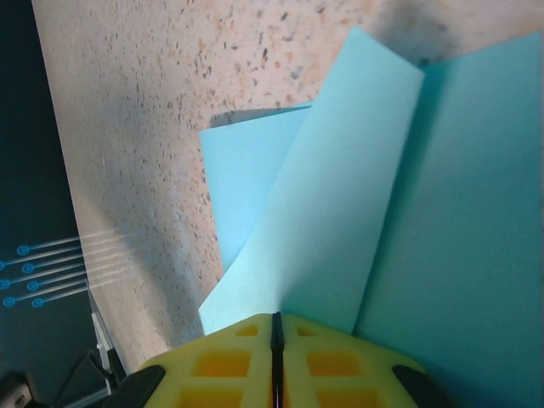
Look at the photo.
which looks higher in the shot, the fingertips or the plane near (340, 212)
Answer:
The plane near (340, 212).
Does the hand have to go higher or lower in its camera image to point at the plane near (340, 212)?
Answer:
Up.
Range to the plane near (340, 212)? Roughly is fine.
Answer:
7 centimetres.
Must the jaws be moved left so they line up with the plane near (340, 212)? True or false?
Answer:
False.
